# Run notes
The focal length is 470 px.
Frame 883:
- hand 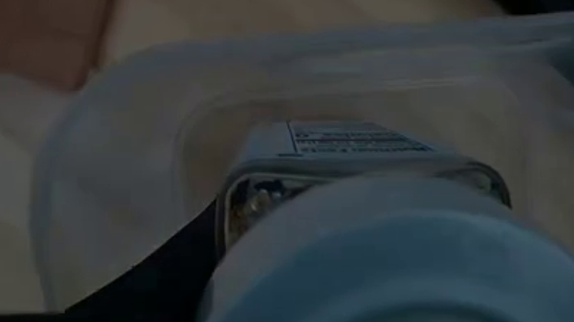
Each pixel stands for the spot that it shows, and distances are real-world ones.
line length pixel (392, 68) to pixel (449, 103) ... 23 millimeters
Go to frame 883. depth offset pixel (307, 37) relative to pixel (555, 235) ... -24 millimeters
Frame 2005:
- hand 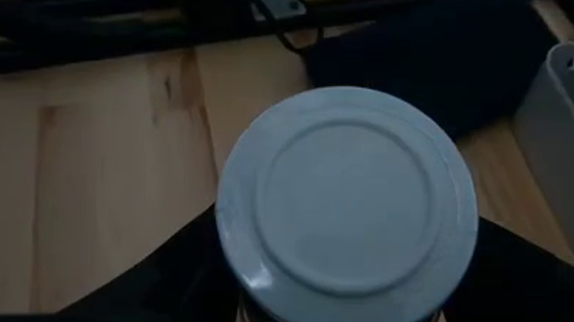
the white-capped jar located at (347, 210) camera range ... 79 millimeters
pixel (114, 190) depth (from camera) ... 368 millimeters
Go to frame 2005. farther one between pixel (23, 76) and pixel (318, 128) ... pixel (23, 76)
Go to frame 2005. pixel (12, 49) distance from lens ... 410 millimeters
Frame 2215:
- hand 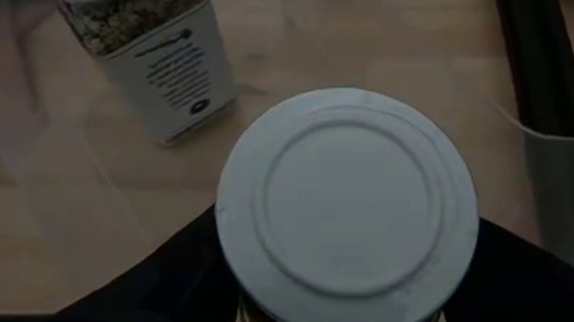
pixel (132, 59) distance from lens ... 152 millimeters
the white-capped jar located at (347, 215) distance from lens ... 80 millimeters
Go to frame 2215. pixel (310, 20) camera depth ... 241 millimeters
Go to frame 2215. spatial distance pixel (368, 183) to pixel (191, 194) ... 140 millimeters
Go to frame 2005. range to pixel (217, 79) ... 422 millimeters
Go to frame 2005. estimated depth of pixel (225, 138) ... 393 millimeters
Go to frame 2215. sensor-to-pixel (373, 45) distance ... 235 millimeters
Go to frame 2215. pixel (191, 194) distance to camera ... 210 millimeters
